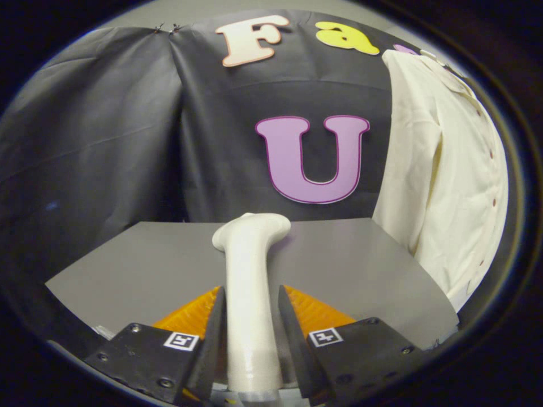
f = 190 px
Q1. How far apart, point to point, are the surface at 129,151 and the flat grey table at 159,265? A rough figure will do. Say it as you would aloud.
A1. thirty-six centimetres

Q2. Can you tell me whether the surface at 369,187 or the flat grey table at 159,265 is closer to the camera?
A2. the flat grey table at 159,265

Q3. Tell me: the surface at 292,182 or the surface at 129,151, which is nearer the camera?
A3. the surface at 129,151

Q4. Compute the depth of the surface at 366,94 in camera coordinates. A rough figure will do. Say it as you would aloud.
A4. forty-two centimetres

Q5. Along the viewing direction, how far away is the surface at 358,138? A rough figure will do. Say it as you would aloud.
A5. forty-six centimetres

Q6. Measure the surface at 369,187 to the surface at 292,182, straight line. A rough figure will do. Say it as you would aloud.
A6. twenty-five centimetres

